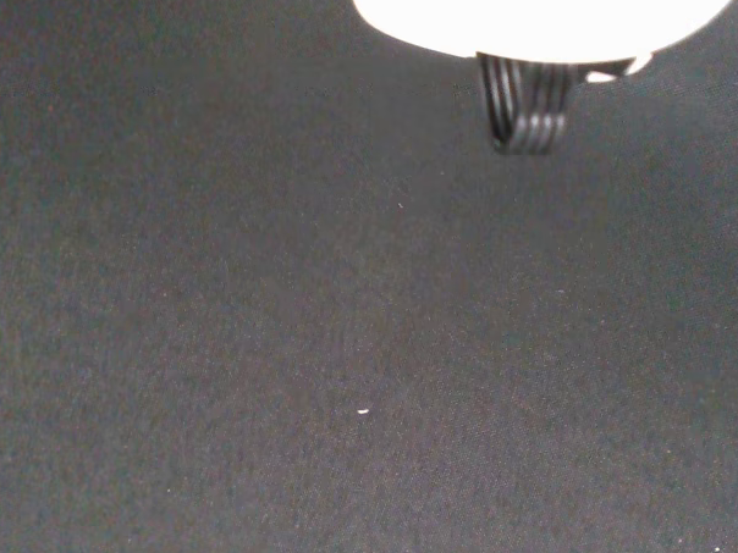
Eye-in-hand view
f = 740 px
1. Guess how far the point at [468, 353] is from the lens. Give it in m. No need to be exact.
0.23 m
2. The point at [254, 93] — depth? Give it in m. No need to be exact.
0.22 m
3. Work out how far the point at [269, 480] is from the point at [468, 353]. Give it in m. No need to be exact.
0.07 m
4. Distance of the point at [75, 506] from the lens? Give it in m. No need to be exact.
0.24 m
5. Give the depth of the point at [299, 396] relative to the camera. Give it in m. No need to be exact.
0.23 m
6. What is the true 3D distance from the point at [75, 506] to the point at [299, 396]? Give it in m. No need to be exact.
0.08 m
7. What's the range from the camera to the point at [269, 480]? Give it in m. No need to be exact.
0.23 m
